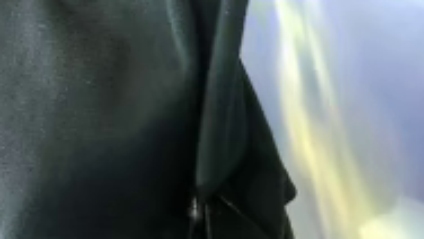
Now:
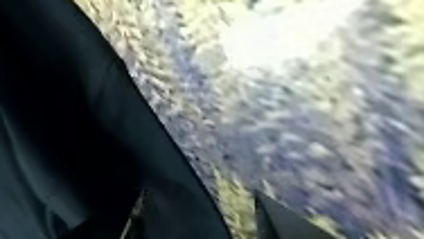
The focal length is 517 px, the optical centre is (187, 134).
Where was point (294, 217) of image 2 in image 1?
on the gripper
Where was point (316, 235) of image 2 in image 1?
on the gripper
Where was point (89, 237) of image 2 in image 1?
on the gripper
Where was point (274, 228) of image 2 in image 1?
on the gripper
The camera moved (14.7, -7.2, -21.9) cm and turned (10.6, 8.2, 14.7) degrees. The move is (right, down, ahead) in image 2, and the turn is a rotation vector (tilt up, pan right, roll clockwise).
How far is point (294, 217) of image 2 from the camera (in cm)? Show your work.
Match in image 1: it moves with the camera, so can't triangulate
Estimated depth ≈ 14.0 cm
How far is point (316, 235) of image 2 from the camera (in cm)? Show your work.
Match in image 1: it moves with the camera, so can't triangulate
Estimated depth ≈ 12.8 cm
